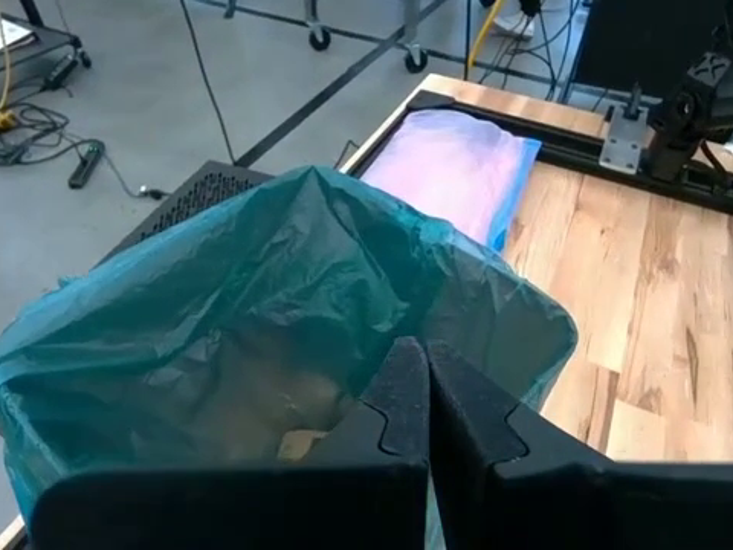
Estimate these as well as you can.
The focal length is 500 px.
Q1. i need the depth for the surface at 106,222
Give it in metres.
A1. 1.82

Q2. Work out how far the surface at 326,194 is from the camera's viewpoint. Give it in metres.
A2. 0.29

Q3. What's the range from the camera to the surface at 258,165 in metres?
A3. 2.07

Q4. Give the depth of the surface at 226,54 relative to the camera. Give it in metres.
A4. 2.81

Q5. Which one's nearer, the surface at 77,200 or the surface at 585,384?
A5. surface at 585,384

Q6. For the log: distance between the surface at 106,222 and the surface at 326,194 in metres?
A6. 1.78

